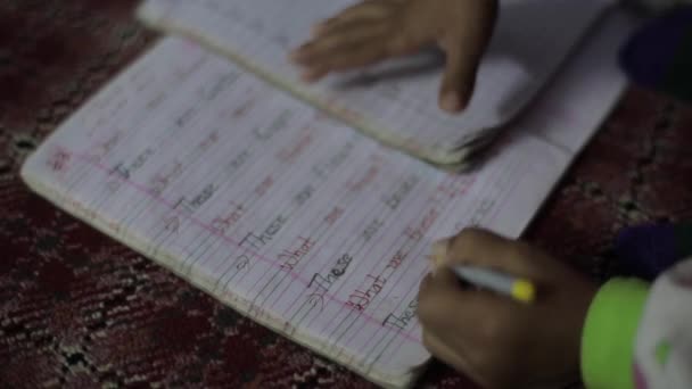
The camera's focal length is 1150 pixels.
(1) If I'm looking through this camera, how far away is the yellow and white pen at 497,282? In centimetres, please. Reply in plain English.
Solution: Looks like 60 centimetres.
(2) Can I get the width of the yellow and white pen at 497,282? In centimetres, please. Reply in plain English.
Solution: Best guess: 1 centimetre.
